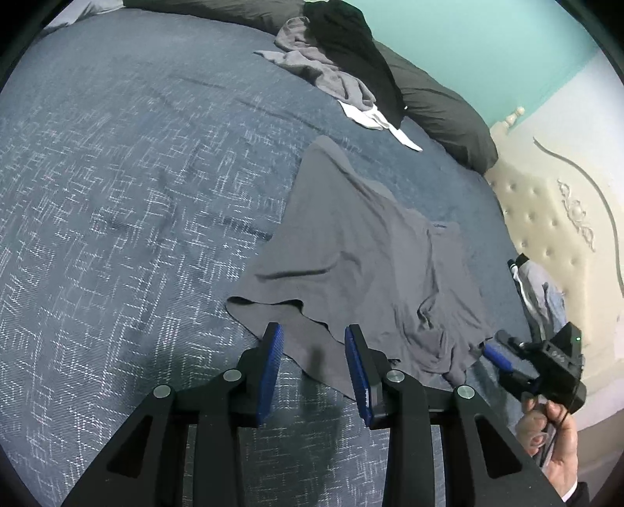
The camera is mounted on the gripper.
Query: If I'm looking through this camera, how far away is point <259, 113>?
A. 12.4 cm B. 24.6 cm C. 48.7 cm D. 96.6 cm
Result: B.
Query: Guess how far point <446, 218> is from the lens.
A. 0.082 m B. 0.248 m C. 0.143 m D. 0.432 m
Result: D.
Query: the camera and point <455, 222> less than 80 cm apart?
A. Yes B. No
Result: A.
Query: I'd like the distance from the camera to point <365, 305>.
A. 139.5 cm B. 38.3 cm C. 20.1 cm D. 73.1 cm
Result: C.
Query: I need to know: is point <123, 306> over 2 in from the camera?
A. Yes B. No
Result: A.
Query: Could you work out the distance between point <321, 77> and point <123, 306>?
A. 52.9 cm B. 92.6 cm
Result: A.
